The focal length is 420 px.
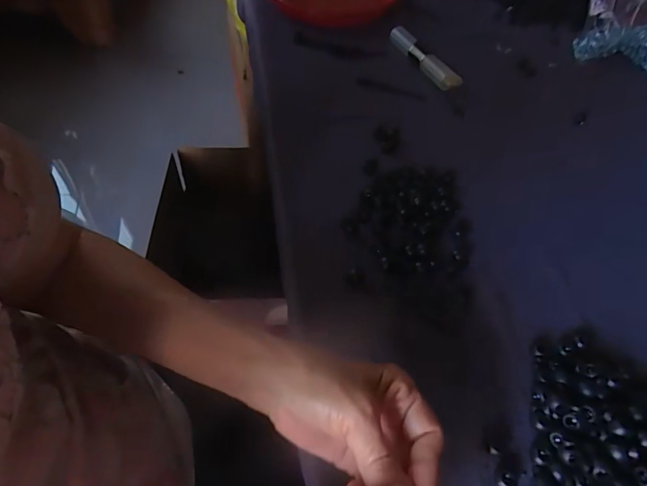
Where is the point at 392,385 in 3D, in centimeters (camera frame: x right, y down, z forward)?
(4.0, 8.3, 24.2)

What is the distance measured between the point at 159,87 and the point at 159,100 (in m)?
0.050

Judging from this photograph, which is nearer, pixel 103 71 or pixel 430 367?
pixel 430 367

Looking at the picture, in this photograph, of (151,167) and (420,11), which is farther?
(151,167)

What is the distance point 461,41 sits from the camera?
68.8 centimetres

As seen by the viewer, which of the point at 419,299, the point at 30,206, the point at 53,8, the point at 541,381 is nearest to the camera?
the point at 30,206

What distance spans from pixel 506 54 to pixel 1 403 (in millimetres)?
767

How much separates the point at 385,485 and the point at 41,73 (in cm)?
193.5

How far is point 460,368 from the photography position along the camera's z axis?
35.2 centimetres

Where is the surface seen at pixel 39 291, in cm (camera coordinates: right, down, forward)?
(-19.1, 3.3, 27.9)

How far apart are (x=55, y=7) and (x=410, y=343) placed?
1828 millimetres

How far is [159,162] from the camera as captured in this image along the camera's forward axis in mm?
1794

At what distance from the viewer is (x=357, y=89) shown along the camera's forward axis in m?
0.637

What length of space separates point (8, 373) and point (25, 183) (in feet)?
0.377

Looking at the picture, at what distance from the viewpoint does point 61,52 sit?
1585mm

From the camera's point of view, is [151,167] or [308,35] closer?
[308,35]

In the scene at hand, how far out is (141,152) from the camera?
1.767 meters

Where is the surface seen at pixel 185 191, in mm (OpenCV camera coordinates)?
(-312, -117, 941)

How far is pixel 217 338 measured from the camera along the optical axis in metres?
0.268

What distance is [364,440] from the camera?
8.43 inches

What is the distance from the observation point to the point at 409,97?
1.949ft

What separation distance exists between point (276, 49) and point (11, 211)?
606 millimetres

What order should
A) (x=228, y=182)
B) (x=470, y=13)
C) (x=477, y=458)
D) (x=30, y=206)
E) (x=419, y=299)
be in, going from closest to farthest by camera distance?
1. (x=30, y=206)
2. (x=477, y=458)
3. (x=419, y=299)
4. (x=470, y=13)
5. (x=228, y=182)
